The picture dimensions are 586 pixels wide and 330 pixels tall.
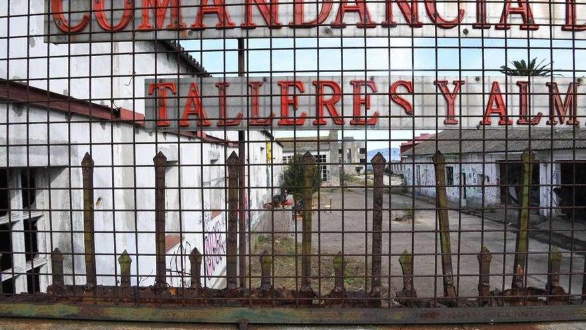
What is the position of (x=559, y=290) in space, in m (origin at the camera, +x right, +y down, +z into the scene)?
(1.82, 0.86, 2.61)

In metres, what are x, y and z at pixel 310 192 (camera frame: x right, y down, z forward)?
(0.12, 0.18, 2.56)

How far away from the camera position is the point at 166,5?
2.81 m

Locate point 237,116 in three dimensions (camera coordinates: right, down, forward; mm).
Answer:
(-457, -400, 3137)

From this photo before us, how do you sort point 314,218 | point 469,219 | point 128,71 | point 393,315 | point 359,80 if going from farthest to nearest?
1. point 469,219
2. point 314,218
3. point 128,71
4. point 359,80
5. point 393,315

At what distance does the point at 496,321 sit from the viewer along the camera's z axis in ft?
8.05

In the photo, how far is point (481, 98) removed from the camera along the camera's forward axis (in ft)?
10.0

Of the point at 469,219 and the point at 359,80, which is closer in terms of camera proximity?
the point at 359,80

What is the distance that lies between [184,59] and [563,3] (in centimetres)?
522

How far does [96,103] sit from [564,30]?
4.38 metres

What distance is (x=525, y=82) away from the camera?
2922 millimetres

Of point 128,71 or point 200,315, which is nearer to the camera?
point 200,315

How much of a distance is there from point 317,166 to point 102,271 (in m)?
2.96

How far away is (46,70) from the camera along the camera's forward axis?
3314 millimetres

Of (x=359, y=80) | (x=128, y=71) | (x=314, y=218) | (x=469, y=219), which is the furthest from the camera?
(x=469, y=219)

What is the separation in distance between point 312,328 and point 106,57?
3775 millimetres

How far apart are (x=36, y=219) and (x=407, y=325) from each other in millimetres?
3394

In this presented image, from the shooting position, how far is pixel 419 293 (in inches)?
294

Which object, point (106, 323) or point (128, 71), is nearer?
point (106, 323)

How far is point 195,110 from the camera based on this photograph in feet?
10.1

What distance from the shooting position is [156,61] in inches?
98.8

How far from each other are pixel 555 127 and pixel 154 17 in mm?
3125

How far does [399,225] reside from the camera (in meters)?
16.8
